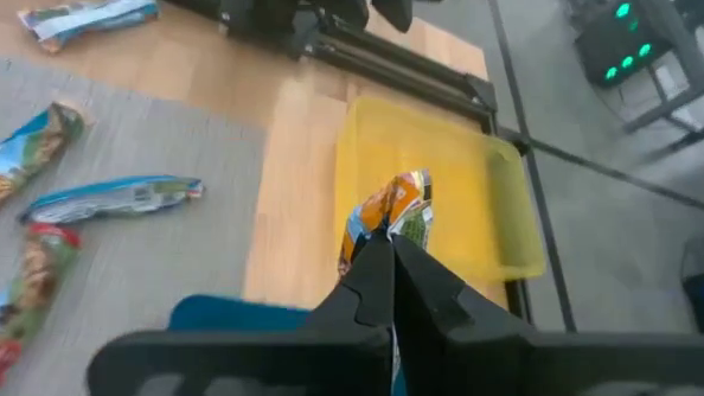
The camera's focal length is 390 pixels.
Q: Is the spot at (146, 144) set back farther from the camera than the spot at (472, 39)? True or false?
A: False.
Q: Is it more than 460 centimeters from the camera to the spot at (652, 250)? True or false?
A: False.
Q: Let me know the depth of the spot at (601, 177).
A: Maybe 241.8 centimeters.
Q: closer to camera: the spot at (36, 154) or the spot at (433, 66)?
A: Closer: the spot at (36, 154)
Q: Depth estimate for the spot at (286, 166), please.
A: It's 43.3 centimeters away.
Q: Roughly how far is the spot at (652, 250) from the spot at (472, 39) in the actual scene?
A: They're about 169.8 centimeters apart.
